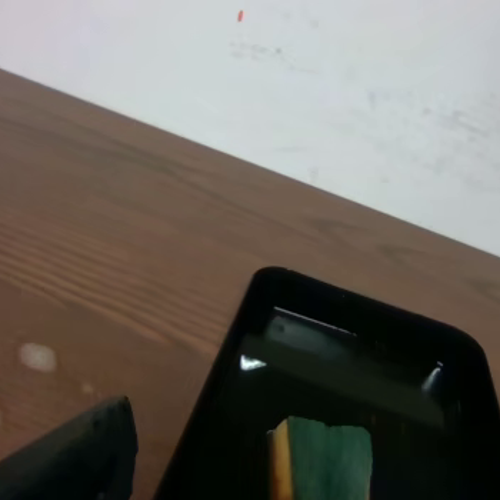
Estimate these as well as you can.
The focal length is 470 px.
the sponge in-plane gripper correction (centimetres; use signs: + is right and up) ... (+0.1, -13.1)
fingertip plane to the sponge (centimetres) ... 9.9
